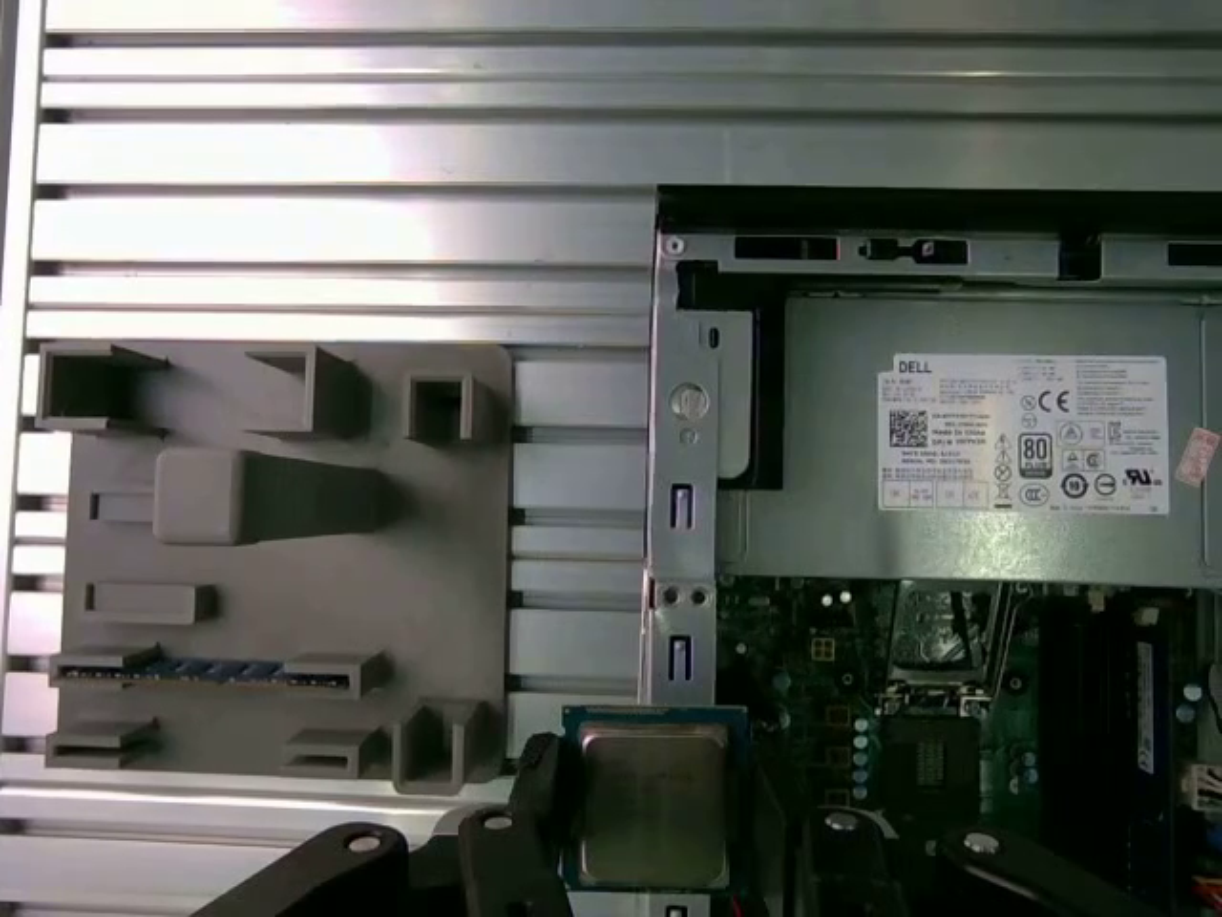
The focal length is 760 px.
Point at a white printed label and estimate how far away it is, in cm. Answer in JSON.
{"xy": [1016, 434], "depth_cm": 20.2}
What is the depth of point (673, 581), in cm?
19.0
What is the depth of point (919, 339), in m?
0.204
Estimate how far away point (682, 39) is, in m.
0.372
